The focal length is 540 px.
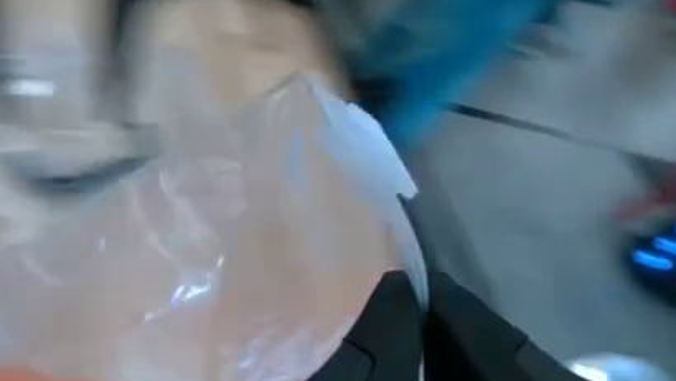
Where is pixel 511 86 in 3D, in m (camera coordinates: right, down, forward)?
(0.986, -0.587, 3.010)

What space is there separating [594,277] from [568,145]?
932mm

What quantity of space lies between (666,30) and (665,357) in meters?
2.468

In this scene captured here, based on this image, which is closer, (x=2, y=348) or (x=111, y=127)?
(x=2, y=348)

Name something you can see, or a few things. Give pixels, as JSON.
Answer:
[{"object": "clear plastic bag", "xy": [173, 248]}]

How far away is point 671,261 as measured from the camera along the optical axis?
2600 mm

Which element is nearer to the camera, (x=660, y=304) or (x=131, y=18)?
(x=131, y=18)

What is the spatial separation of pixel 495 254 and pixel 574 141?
1.342m

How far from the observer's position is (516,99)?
2.945 meters

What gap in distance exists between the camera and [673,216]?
263.7 cm

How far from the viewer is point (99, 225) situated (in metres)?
0.380

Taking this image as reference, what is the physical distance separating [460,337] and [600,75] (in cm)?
418.7

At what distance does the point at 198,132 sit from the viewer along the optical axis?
1.576ft

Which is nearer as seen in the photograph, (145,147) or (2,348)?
(2,348)

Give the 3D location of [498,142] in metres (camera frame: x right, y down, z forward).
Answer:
(0.817, -0.242, 2.695)

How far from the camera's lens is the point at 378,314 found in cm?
8.2

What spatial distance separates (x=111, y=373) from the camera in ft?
1.062

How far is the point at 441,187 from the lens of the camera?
7.425 feet
